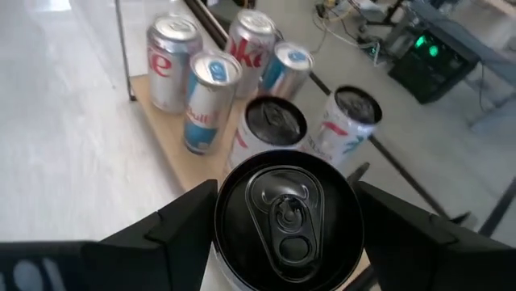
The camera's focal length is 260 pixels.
Tell me how much farther the gripper must advance to line up with the white can at x=348, y=121. (Unit: cm)
I'd say 14.9 cm.
Vertical misalignment, gripper frame, to the blue-tabbed can at x=215, y=72: how much and which way in cm?
Target offset 3.4 cm up.
what's the side-to-side gap from the fingers to the blue-tabbed can at x=215, y=72
(Unit: cm)
That's 5.7 cm to the left.
Must the end effector translate rightward to align with the white can at x=348, y=121? Answer yes or no.
yes
